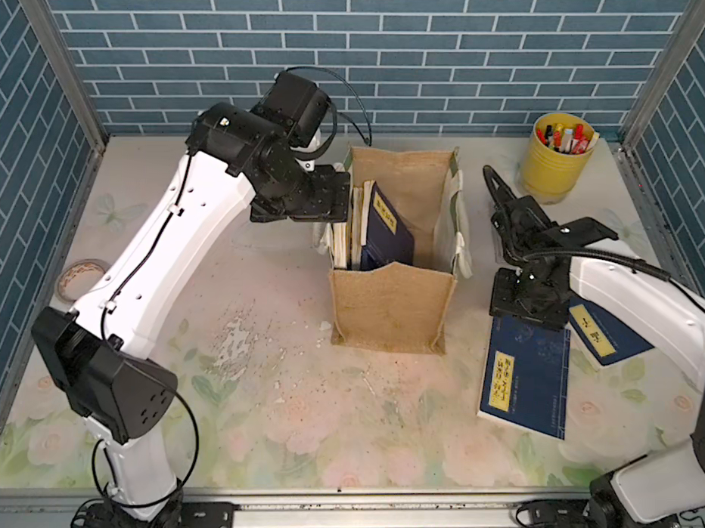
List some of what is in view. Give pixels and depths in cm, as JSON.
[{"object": "yellow pen holder cup", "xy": [561, 144], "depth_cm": 106.5}]
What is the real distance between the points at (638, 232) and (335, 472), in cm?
72.9
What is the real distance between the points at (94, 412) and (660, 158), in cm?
114.3
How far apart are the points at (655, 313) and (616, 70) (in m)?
0.767
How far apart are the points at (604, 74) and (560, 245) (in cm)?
67.7
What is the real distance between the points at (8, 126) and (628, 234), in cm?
114.5
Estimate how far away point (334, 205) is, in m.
0.685
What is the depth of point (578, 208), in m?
1.117
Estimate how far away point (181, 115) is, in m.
1.231
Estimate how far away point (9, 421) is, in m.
0.849
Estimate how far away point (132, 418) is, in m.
0.470
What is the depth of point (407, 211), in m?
1.000
